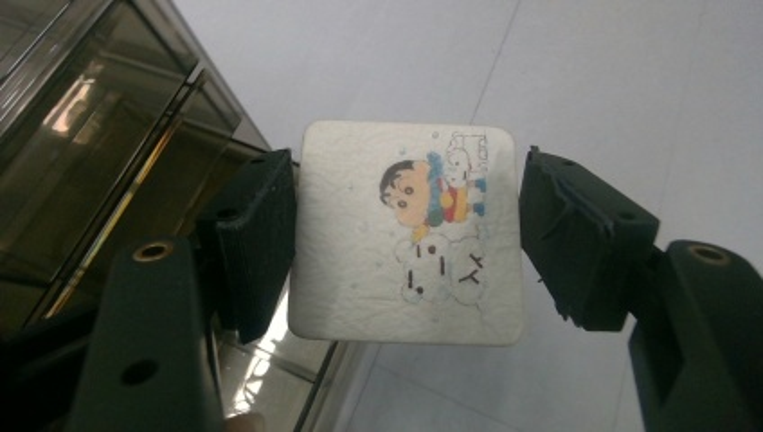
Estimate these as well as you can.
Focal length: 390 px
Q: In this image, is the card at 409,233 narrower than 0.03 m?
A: No
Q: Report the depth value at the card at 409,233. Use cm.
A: Approximately 8.9 cm
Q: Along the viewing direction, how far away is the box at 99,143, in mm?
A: Approximately 108 mm
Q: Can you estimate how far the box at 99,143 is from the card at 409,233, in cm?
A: Approximately 9.0 cm
